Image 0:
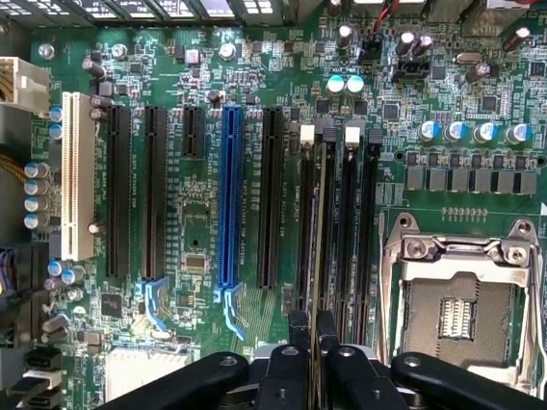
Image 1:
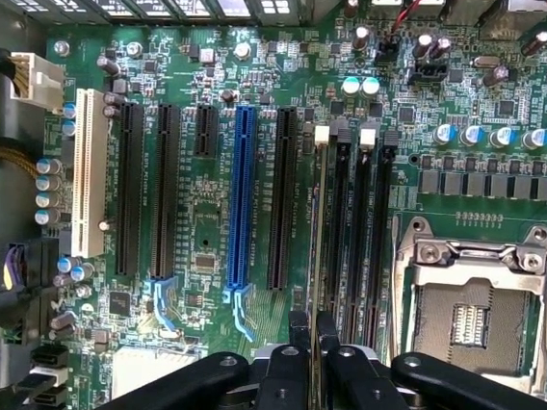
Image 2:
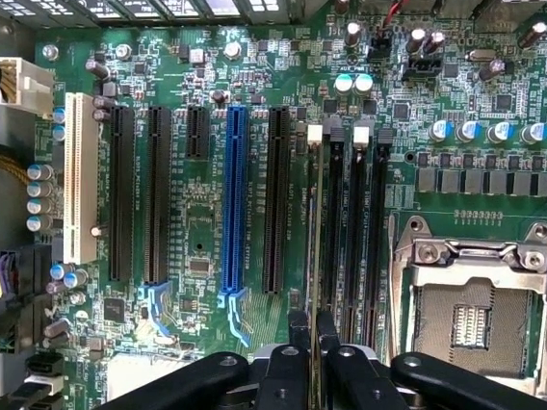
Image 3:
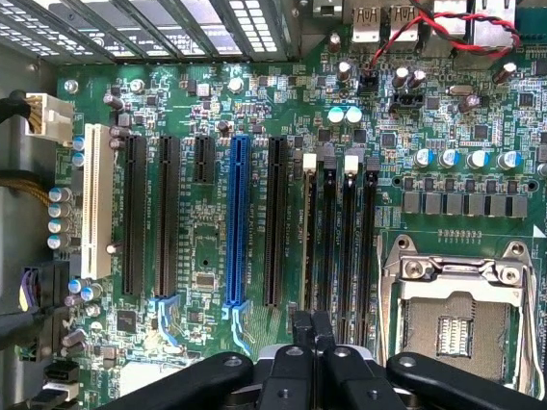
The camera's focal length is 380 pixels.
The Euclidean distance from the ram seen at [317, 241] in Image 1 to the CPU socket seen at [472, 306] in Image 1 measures 8.1 cm.
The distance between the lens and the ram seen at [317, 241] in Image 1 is 18.5 cm.
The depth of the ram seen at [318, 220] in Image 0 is 18.6 cm.
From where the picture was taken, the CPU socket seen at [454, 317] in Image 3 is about 18.9 cm away.
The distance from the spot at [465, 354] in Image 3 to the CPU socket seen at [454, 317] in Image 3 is 2.0 cm.
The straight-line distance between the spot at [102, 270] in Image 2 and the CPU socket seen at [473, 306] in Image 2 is 18.8 cm.
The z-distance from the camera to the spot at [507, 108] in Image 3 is 18.8 cm.
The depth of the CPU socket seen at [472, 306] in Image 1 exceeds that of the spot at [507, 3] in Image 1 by 2.7 cm.
